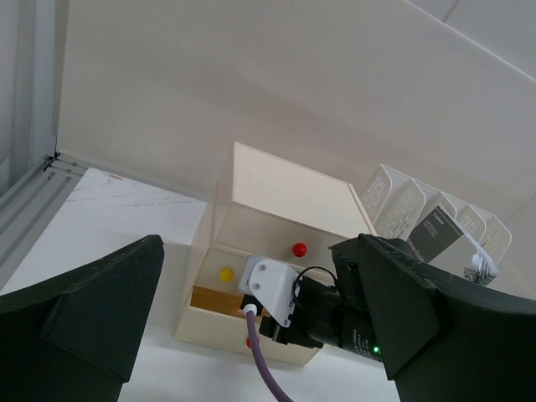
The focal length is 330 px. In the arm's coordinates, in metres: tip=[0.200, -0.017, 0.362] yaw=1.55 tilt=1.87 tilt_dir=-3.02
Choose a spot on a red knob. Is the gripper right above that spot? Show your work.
Red knob: at (298, 249)
Where the gripper would land: below the image
Error right in the image ≈ 0.117 m
Error up in the image ≈ 0.222 m
Image right, in the arm's axes = (cos(yaw), sin(yaw)) = (cos(1.55), sin(1.55)) = (0.021, 1.000)
Image up, in the arm's axes = (-sin(yaw), cos(yaw)) = (-1.000, 0.021)
Move = error right × image right + error up × image up = 0.117 × (0.021, 1.000) + 0.222 × (-1.000, 0.021) = (-0.220, 0.122) m
Target = tip + move = (0.200, -0.017) + (-0.220, 0.122) = (-0.020, 0.105) m
Length of the move = √((-0.220)² + 0.122²) = 0.252 m
Lined up (within 0.02 m)? 0.252 ≥ 0.02, so no
